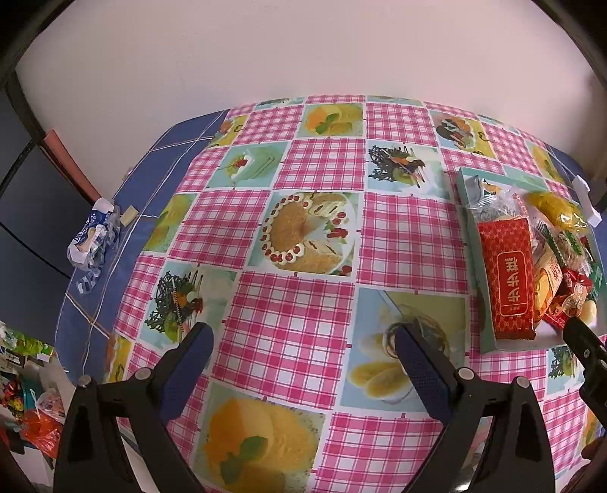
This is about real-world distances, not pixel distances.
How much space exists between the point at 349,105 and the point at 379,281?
35.9 cm

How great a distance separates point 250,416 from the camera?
0.177 meters

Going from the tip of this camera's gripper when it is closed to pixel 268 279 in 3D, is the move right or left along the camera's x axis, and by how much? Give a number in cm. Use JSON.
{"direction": "left", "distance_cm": 3.6}

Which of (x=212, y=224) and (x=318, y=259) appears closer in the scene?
(x=318, y=259)

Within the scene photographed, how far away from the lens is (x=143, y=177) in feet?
1.403

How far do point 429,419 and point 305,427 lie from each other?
0.363 feet

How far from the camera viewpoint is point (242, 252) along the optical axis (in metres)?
0.267

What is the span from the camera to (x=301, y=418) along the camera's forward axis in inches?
6.72

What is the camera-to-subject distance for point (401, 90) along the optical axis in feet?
1.170

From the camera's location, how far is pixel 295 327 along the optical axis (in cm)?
21.4

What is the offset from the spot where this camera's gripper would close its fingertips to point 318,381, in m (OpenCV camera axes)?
(0.015, 0.072, 0.055)

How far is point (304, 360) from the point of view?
19.7cm

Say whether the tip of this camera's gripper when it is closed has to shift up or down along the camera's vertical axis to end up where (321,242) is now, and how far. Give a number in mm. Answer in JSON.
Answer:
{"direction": "up", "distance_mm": 54}

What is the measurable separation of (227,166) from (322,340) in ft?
1.029

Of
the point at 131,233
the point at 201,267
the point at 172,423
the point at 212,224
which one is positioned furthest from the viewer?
the point at 131,233

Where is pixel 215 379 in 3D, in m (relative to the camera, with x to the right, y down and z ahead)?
(-0.087, 0.118, 0.199)

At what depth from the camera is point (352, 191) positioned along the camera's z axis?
10.99 inches

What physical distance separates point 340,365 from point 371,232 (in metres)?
0.143

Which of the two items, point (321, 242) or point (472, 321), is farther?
point (321, 242)

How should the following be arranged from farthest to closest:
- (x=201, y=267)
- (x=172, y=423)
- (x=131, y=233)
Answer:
(x=131, y=233) > (x=201, y=267) > (x=172, y=423)

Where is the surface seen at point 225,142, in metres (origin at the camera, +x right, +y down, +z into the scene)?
(-0.155, -0.236, 0.405)

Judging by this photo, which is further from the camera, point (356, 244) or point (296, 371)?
point (356, 244)

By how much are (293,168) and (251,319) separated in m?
0.219

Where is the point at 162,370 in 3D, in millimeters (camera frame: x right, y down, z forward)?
(-51, 40, 67)

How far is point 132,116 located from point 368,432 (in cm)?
97.1

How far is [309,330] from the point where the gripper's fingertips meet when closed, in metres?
0.086

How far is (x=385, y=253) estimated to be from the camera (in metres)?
0.234
